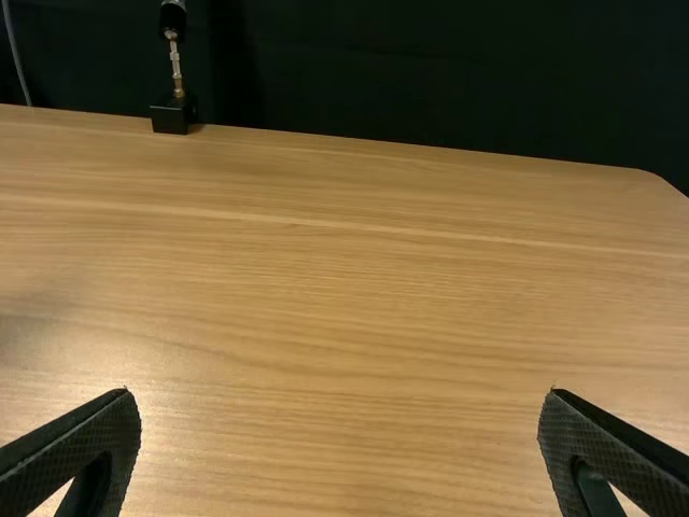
how far away is pixel column 607, row 82 from the camera in this shot
Use a full sentence.
Relative to the camera, pixel column 607, row 82 sits at a depth of 645 millimetres.

How far is pixel column 405, row 456 from me, looking through this camera? Use a full sentence.
The range from the camera to pixel column 405, row 456 is 234 millimetres.

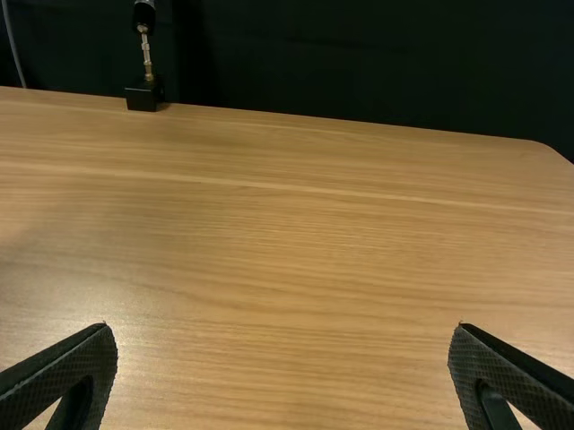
how far away is pixel column 14, row 98 from the camera in this shot
Use a full sentence.
Relative to the camera, pixel column 14, row 98 sits at a depth of 550 millimetres.

How far is pixel column 101, row 290 from me, looking through this camera? Use a full sentence.
The range from the camera to pixel column 101, row 290 is 273 millimetres.

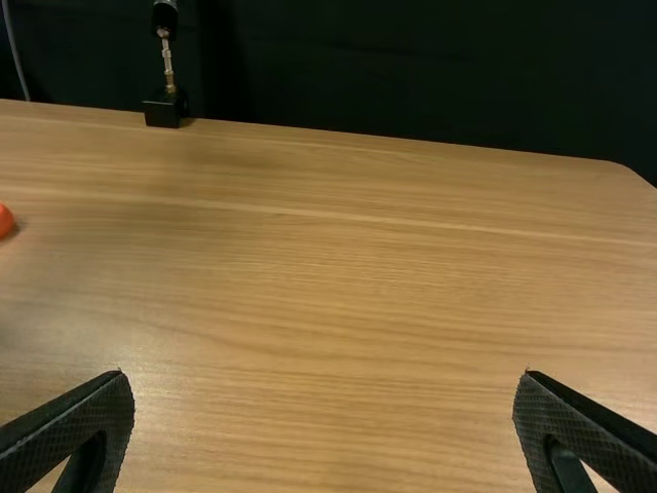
how far away is pixel column 419, row 209 from the camera in this shot
Use a full sentence.
Relative to the camera, pixel column 419, row 209 sits at a depth of 445 millimetres.

How far is pixel column 383, row 100 from me, looking through this camera? Use a full sentence.
The range from the camera to pixel column 383, row 100 is 688 millimetres.

